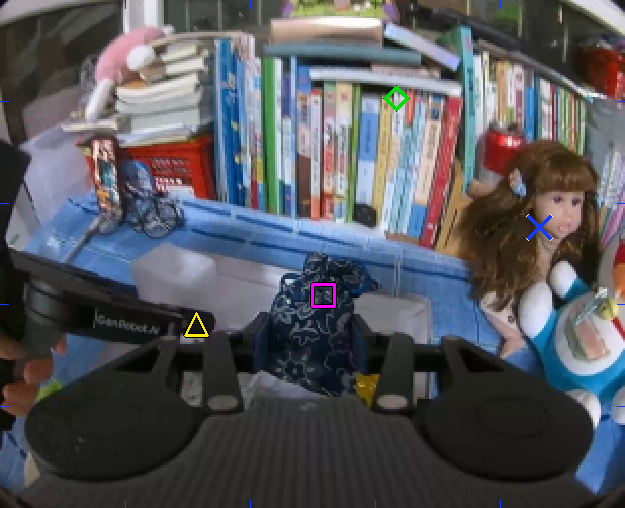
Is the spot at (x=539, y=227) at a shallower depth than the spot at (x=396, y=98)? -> yes
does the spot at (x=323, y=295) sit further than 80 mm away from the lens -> yes
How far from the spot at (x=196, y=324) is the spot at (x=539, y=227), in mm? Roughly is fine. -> 352
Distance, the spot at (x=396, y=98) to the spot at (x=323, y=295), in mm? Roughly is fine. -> 320
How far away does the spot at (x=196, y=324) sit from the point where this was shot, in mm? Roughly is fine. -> 176
